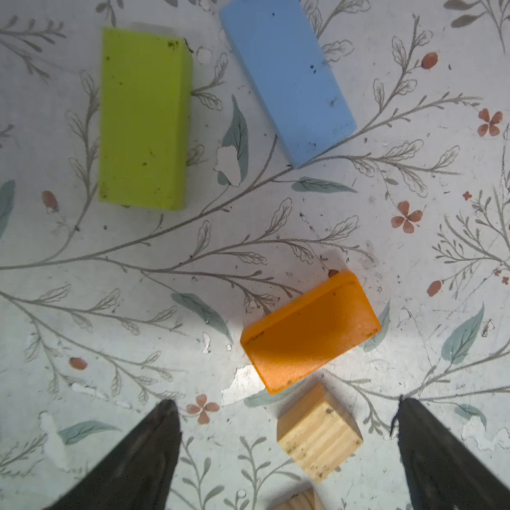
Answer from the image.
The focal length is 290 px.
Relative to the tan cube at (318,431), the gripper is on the left.
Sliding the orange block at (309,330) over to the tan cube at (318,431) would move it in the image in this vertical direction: down.
